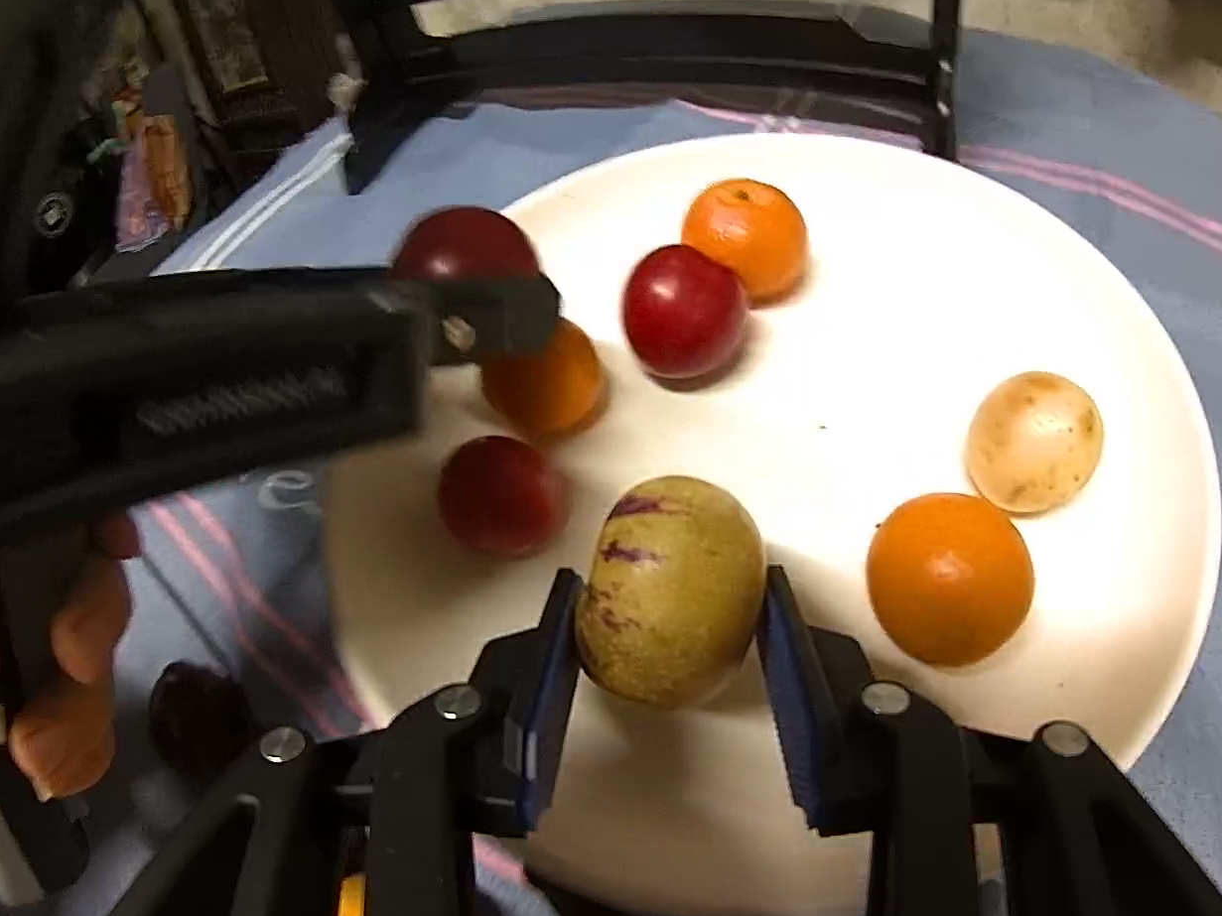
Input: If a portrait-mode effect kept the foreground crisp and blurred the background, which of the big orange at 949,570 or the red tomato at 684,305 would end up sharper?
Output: the big orange
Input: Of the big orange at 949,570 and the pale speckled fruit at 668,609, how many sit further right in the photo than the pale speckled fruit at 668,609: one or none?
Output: one
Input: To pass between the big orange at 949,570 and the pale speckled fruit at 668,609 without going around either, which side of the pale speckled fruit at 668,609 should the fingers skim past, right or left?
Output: right
